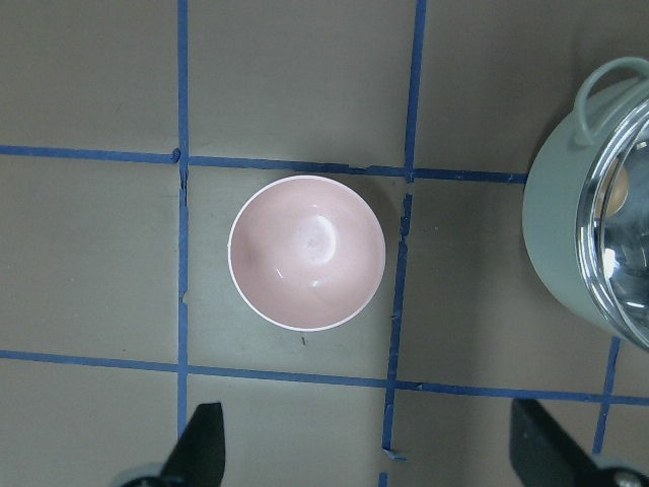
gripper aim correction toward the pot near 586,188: Right by 19.0 cm and up by 8.0 cm
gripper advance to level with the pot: 21.4 cm
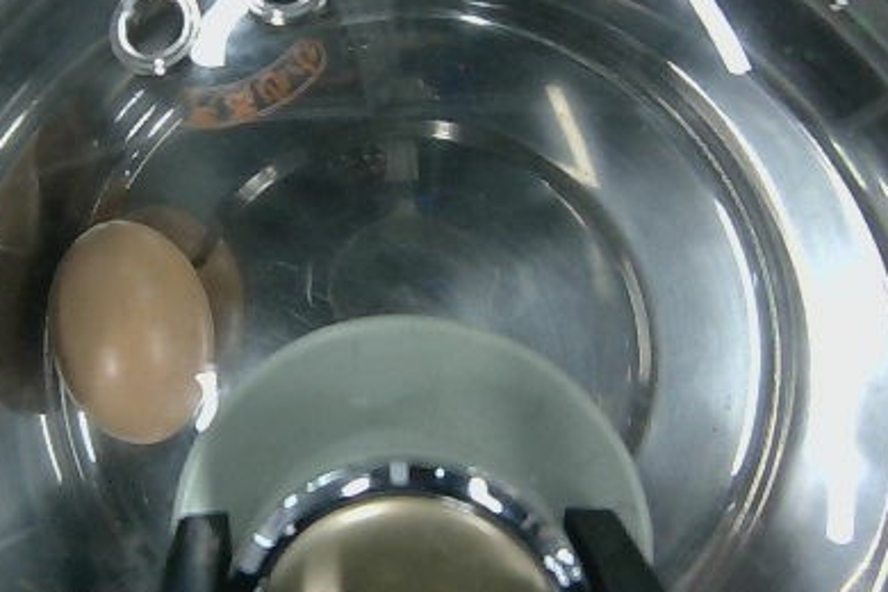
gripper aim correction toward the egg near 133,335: Left by 5.8 cm and up by 1.3 cm
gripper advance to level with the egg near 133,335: 10.4 cm
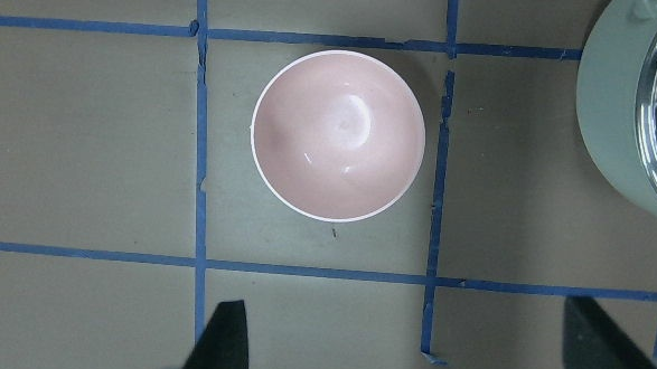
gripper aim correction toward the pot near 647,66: Right by 19.0 cm and up by 7.8 cm
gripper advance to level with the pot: 21.3 cm
